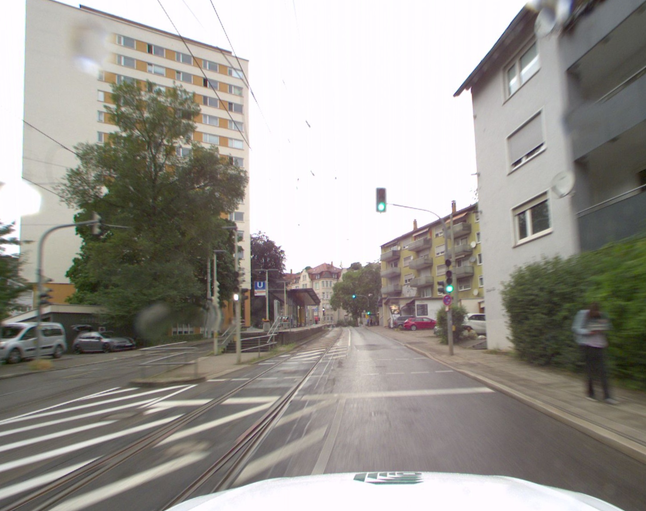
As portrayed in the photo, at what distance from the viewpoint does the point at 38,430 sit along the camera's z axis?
267 inches

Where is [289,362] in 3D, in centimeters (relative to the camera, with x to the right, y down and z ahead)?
(-117, 392, 1542)

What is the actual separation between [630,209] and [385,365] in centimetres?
786

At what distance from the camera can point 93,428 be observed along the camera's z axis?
6617 mm

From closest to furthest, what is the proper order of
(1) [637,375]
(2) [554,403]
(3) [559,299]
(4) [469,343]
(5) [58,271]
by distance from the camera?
(2) [554,403] → (1) [637,375] → (3) [559,299] → (4) [469,343] → (5) [58,271]

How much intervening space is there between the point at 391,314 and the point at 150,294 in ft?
133

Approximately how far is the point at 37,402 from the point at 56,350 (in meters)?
14.6

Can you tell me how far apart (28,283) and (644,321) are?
23913mm

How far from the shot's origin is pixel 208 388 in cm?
1008

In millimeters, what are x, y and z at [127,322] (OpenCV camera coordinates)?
(-13576, 4856, 31430)

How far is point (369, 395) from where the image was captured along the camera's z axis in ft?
25.6

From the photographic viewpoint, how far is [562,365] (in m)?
9.34

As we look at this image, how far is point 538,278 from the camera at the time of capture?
955cm

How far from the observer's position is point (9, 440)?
6316mm

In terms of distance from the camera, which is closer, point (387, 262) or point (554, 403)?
point (554, 403)

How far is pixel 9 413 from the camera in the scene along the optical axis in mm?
8309

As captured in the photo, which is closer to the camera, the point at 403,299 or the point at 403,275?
the point at 403,299

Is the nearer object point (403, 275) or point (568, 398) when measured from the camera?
point (568, 398)

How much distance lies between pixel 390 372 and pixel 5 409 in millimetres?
8346

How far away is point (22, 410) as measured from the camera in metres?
8.65

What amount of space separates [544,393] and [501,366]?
4067 mm

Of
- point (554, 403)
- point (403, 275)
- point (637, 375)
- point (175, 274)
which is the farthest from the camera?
point (403, 275)

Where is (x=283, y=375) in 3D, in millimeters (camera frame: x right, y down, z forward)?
(-1043, 3339, 11649)
